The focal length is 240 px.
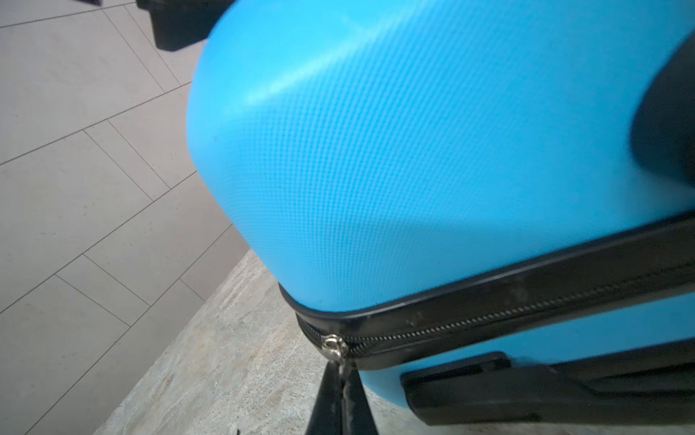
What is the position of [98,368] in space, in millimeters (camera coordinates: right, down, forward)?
(-371, 197, 380)

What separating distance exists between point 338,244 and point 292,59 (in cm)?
4.3

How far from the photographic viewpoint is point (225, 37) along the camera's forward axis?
0.062 metres

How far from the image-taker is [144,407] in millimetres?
320

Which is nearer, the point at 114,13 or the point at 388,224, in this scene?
the point at 388,224

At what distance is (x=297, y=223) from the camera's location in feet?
0.220

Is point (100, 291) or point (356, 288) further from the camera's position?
point (100, 291)

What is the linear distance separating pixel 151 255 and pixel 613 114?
1.846 feet

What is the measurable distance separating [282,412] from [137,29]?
0.649 m

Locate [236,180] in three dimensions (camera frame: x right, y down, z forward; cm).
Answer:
(-2.6, -1.3, 6.4)

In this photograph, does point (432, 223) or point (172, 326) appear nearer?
point (432, 223)

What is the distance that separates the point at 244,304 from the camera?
38.0 cm

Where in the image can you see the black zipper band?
(527, 309)

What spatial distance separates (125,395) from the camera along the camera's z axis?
0.395 metres

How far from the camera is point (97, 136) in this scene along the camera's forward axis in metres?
0.405

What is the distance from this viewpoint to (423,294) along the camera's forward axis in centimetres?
7.8

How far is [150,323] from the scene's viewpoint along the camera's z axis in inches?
17.11

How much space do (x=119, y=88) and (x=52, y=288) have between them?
1.064 ft
